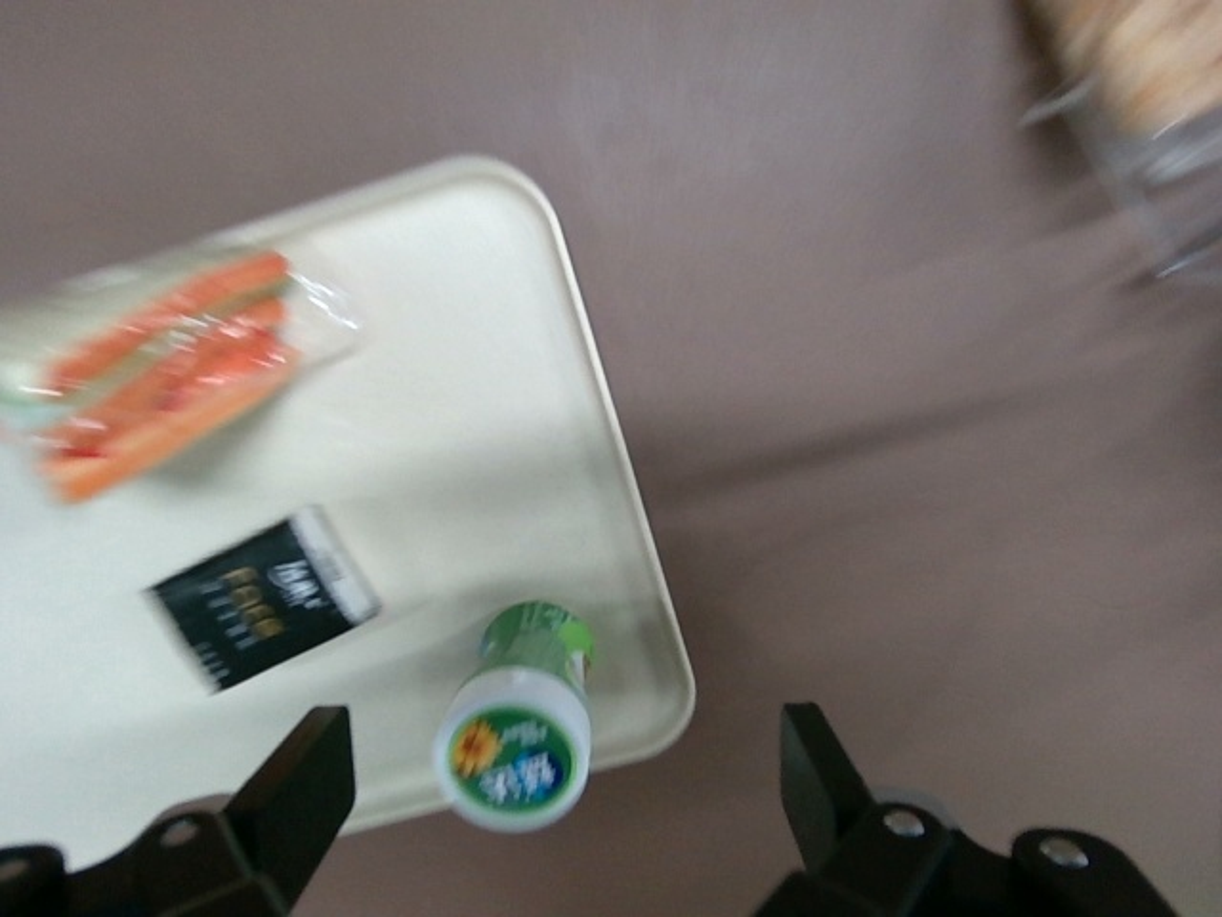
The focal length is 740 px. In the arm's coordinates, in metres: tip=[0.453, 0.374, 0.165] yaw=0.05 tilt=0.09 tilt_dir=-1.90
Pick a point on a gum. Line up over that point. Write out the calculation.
Gum: pixel (518, 736)
Where the gripper would land: (610, 502)
Gap right in the image: about -0.030 m
Gap up in the image: about -0.060 m
Image right, in the arm's axes = (cos(yaw), sin(yaw)) = (cos(0.05), sin(0.05)) = (0.999, 0.050)
Image up, in the arm's axes = (-sin(yaw), cos(yaw)) = (-0.050, 0.999)
Move = gap right * image right + gap up * image up = -0.030 * (0.999, 0.050) + (-0.060) * (-0.050, 0.999) = (-0.027, -0.061) m
Goal = tip + move = (0.453, 0.374) + (-0.027, -0.061) = (0.426, 0.313) m
Distance to move = sqrt((-0.027)^2 + (-0.061)^2) = 0.067 m
Lined up to begin with (within 0.02 m)? 0.067 >= 0.02, so no
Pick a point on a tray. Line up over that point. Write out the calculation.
Tray: pixel (442, 442)
Where the gripper would land: (610, 502)
Gap right in the image: about -0.072 m
Gap up in the image: about 0.028 m
Image right, in the arm's axes = (cos(yaw), sin(yaw)) = (cos(0.05), sin(0.05)) = (0.999, 0.050)
Image up, in the arm's axes = (-sin(yaw), cos(yaw)) = (-0.050, 0.999)
Move = gap right * image right + gap up * image up = -0.072 * (0.999, 0.050) + 0.028 * (-0.050, 0.999) = (-0.073, 0.024) m
Goal = tip + move = (0.453, 0.374) + (-0.073, 0.024) = (0.380, 0.398) m
Distance to move = sqrt((-0.073)^2 + 0.024^2) = 0.077 m
Lined up to begin with (within 0.02 m)? 0.077 >= 0.02, so no
